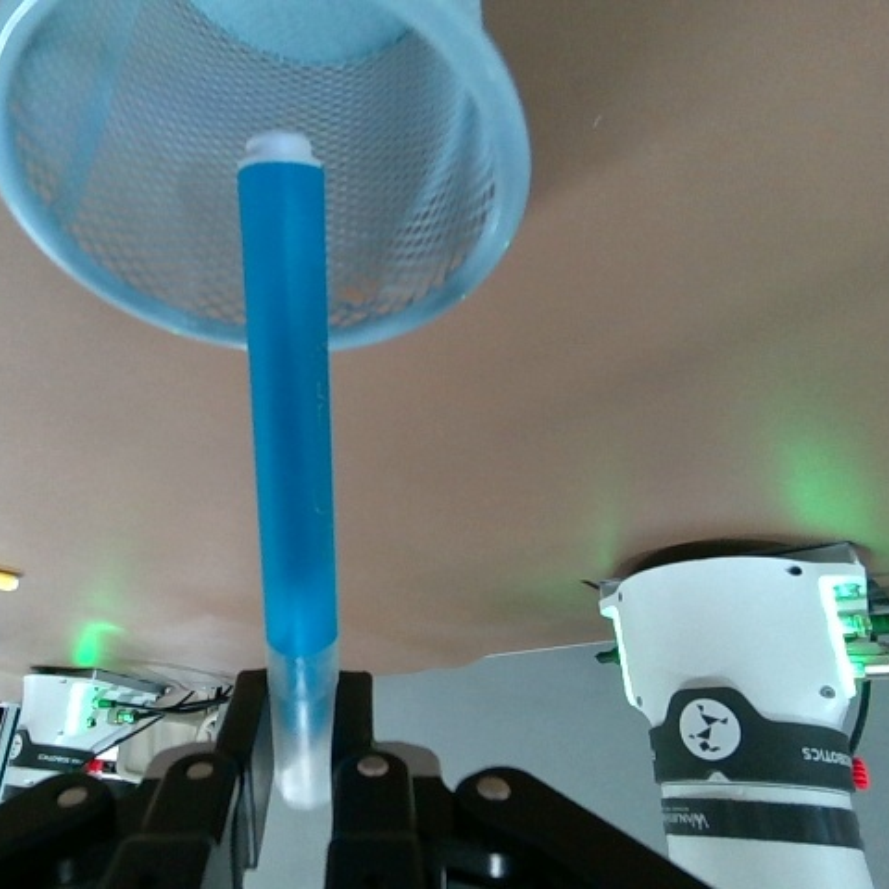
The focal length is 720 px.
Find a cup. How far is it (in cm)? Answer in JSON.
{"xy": [393, 186], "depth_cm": 16.4}
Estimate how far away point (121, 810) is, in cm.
11.3
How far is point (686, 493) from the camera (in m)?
0.426
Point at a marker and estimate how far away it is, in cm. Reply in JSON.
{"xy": [289, 408], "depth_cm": 13.3}
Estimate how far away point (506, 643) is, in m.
0.791
